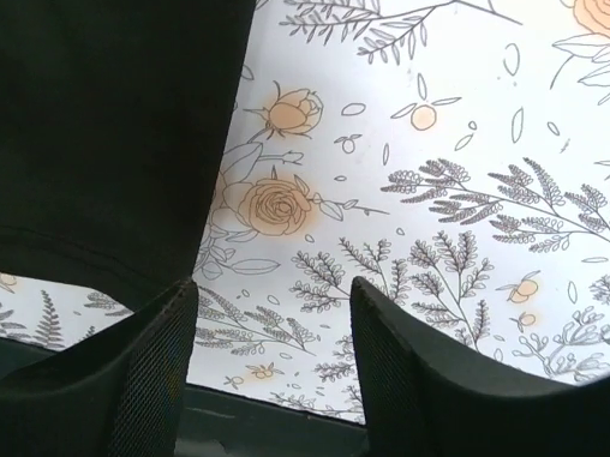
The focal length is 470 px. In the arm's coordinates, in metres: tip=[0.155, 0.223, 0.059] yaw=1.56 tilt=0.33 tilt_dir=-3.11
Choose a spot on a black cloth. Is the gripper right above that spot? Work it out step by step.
Black cloth: pixel (66, 65)
Spot straight below the gripper: (275, 214)
Offset right in the image: about -0.070 m
Offset up in the image: about 0.059 m
Image right, in the arm's axes = (cos(yaw), sin(yaw)) = (cos(1.56), sin(1.56)) = (0.011, 1.000)
Image up, in the arm's axes = (-sin(yaw), cos(yaw)) = (-1.000, 0.011)
Move = offset right * image right + offset up * image up = -0.070 * (0.011, 1.000) + 0.059 * (-1.000, 0.011) = (-0.060, -0.069) m
Goal = tip + move = (0.155, 0.223) + (-0.060, -0.069) = (0.095, 0.154) m
Length of the move = sqrt((-0.060)^2 + (-0.069)^2) = 0.091 m
Lined up (within 0.02 m)? 0.091 >= 0.02, so no
